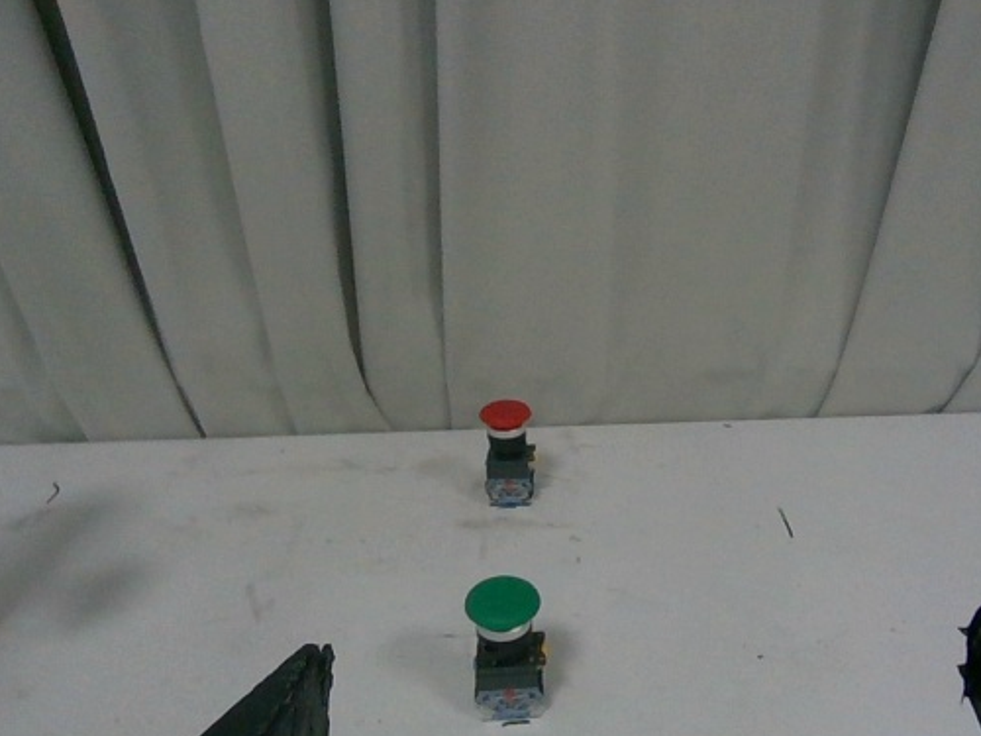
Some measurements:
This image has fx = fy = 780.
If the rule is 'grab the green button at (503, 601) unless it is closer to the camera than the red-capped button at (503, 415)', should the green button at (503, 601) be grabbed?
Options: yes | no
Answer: no
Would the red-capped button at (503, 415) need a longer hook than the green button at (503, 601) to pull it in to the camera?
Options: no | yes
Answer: yes
